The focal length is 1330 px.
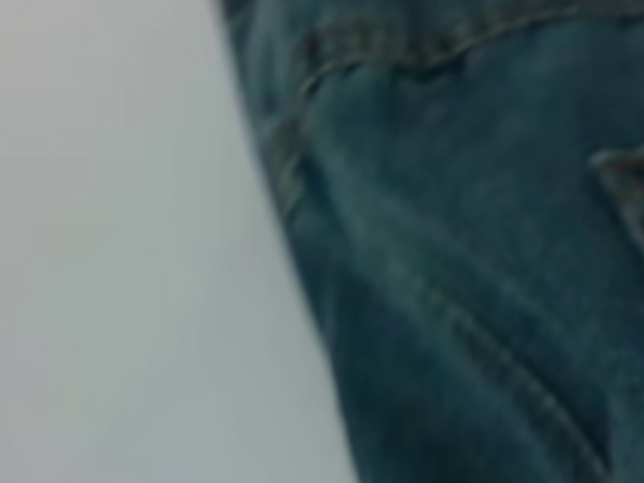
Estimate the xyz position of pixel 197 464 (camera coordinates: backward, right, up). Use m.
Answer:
(-0.291, -0.027, -0.049)

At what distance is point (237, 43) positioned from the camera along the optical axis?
32.5cm

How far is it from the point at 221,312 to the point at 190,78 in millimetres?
69

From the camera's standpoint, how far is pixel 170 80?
1.128 feet

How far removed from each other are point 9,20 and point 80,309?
0.102 meters

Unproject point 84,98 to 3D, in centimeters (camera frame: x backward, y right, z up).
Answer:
(-35.7, -6.3, 3.8)

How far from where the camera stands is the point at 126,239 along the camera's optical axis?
1.080 feet

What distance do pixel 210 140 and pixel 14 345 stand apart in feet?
0.230

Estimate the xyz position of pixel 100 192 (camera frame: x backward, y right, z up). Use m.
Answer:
(-0.341, -0.056, 0.012)

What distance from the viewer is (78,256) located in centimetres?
33.5

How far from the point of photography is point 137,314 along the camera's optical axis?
317mm

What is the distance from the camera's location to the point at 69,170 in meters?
0.349

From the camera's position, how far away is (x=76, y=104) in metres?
0.358

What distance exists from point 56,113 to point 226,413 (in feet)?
0.362

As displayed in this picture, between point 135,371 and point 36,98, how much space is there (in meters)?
0.096

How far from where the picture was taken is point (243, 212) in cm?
31.3

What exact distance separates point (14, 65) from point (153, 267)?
3.56 inches

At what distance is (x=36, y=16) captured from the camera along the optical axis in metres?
0.380
